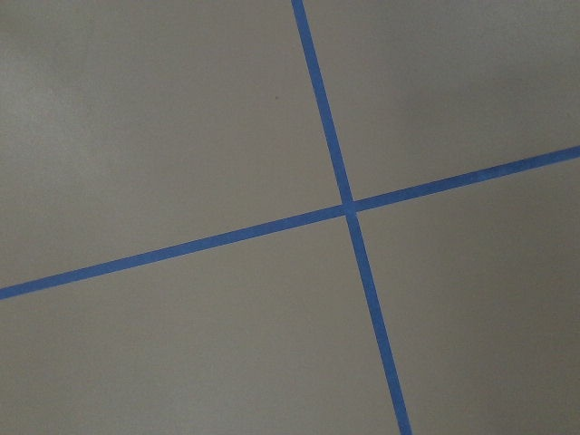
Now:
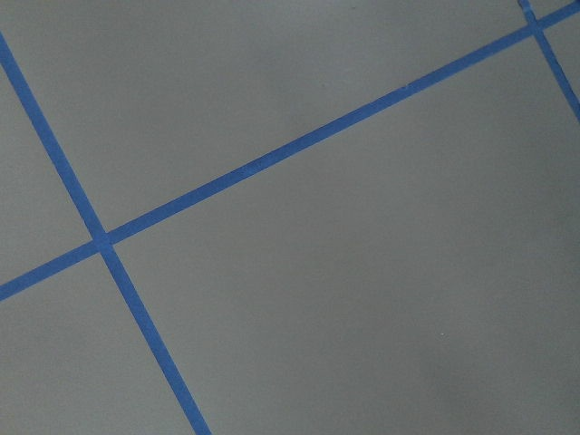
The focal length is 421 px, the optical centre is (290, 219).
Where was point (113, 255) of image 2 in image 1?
[355, 220]
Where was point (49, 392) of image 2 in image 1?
[282, 315]
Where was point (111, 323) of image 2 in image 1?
[340, 274]
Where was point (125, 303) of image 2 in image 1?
[355, 260]
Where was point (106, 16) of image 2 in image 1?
[393, 27]
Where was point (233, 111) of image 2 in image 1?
[479, 123]
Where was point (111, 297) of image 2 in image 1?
[345, 253]
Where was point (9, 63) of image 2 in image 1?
[310, 53]
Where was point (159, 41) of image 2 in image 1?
[431, 53]
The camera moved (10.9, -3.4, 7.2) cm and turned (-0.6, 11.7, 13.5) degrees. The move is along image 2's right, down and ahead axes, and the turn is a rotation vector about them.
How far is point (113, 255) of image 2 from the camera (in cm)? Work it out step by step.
Match in image 1: (355, 220)
Lens distortion: small
Corrected for the turn = (355, 220) rotated by (0.6, -11.7, -13.5) degrees = (267, 211)
Shift in x = 267 − 113 = 154 px
Pixels from centre = 267 − 290 = -23 px
Depth = (focal length × move right − pixels from centre × move ahead) ÷ shift = (421 × 10.9 − (-23) × 7.2) ÷ 154 = (4588.9 − (-165.6)) ÷ 154 = 4754.5 ÷ 154 = 30.9 cm
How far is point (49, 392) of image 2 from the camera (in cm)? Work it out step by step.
Match in image 1: (282, 315)
Lens distortion: small
Corrected for the turn = (282, 315) rotated by (0.6, -11.7, -13.5) degrees = (218, 322)
Shift in x = 218 − 49 = 169 px
Pixels from centre = 218 − 290 = -72 px
Depth = (focal length × move right − pixels from centre × move ahead) ÷ shift = (421 × 10.9 − (-72) × 7.2) ÷ 169 = (4588.9 − (-518.4)) ÷ 169 = 5107.3 ÷ 169 = 30.2 cm
